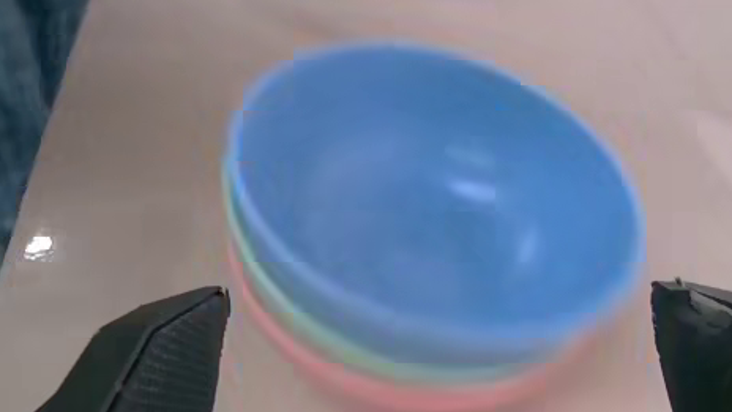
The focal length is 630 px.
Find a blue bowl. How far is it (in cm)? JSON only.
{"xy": [428, 204], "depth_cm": 26.5}
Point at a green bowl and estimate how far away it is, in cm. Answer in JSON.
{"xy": [347, 354], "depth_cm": 18.2}
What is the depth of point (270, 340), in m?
0.23
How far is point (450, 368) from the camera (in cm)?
18.0
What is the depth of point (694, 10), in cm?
47.4
